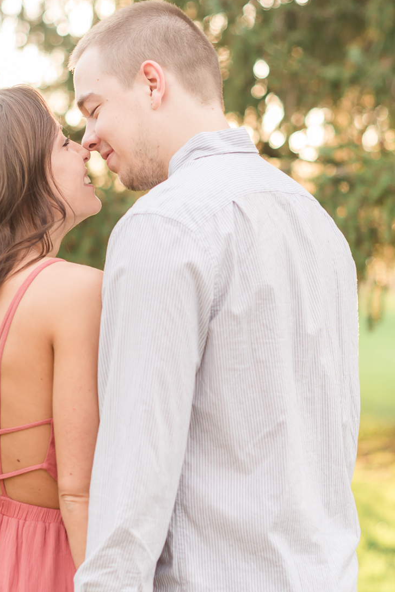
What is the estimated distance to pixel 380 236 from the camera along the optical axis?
617cm

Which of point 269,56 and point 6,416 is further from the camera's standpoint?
point 269,56

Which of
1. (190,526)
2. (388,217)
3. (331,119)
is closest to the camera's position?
(190,526)

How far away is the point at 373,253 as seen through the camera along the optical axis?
21.1 ft

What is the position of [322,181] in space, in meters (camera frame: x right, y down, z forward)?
(0.85, -0.77, 5.99)

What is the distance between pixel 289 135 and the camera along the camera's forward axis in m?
6.43

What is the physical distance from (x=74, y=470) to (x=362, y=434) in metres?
9.92

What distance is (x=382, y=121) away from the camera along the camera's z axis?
6.98 m

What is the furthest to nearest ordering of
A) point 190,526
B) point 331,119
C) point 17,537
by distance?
point 331,119 → point 17,537 → point 190,526

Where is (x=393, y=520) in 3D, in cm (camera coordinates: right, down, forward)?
(154, 177, 676)

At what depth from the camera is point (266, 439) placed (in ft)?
4.73

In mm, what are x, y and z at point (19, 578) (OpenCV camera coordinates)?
(-349, 555, 1650)

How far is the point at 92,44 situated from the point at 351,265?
2.24 feet

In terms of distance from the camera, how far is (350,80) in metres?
6.59

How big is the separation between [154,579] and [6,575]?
0.38 metres

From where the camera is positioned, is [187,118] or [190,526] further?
[187,118]

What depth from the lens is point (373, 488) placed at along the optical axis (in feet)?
25.9

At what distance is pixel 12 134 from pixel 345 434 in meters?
0.88

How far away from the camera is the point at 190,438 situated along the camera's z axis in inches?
56.8

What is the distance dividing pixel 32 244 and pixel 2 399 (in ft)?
1.03

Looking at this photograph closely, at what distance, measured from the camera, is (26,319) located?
159 cm

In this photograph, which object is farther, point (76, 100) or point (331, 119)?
point (331, 119)

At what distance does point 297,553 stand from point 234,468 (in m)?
0.19
